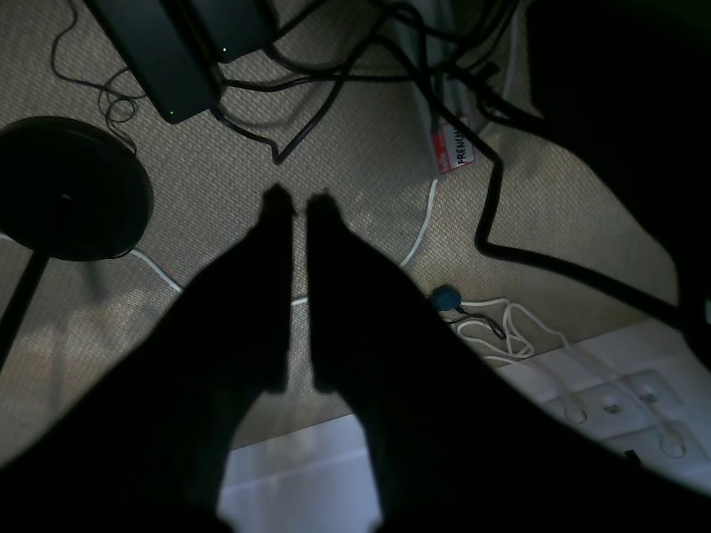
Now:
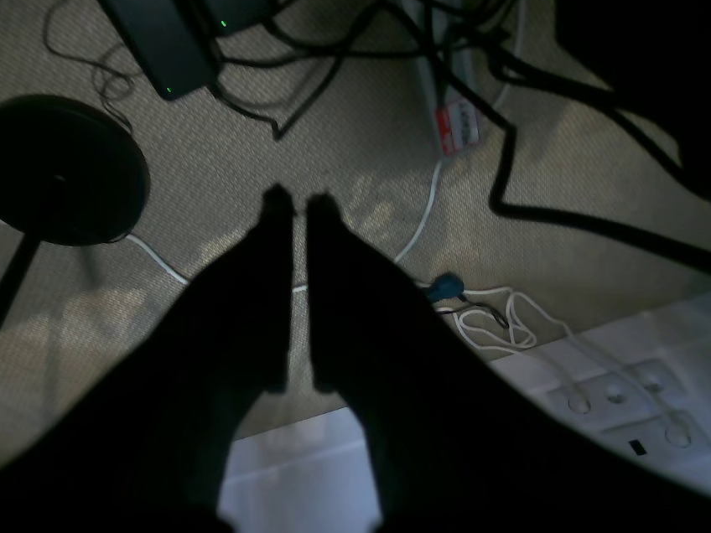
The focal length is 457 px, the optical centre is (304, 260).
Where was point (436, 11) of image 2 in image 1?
[430, 38]
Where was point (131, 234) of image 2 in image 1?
[135, 249]
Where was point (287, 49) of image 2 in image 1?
[286, 72]
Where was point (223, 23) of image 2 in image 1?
[224, 49]
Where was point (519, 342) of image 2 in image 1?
[516, 352]
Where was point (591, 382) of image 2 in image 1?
[587, 392]
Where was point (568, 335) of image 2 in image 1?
[565, 345]
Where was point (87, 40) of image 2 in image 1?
[93, 65]
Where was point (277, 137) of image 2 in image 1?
[277, 159]
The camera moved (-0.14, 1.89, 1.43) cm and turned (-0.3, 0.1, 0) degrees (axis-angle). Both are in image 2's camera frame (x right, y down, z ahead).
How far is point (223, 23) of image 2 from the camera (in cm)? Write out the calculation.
Same point in image 1: (224, 49)
Lens distortion: small
Without the rotation = (224, 49) rotated by (0.3, -0.1, 0) degrees = (223, 46)
Parallax in y = 46 - 23 = 23 px
Pixels from centre = 46 - 260 = -214 px
Depth = (focal length × move down - pixels from centre × move ahead) / parallax = (457 × 1.89 - (-214) × 1.43) / 23 = (863.73 - (-306.02)) / 23 = 1169.75 / 23 = 50.9 cm
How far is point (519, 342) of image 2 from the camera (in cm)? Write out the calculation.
Same point in image 1: (516, 352)
Lens distortion: small
Without the rotation = (516, 352) rotated by (0.3, -0.1, 0) degrees = (515, 349)
Parallax in y = 349 - 342 = 7 px, too small to triangulate
Depth ≈ 100.8 cm
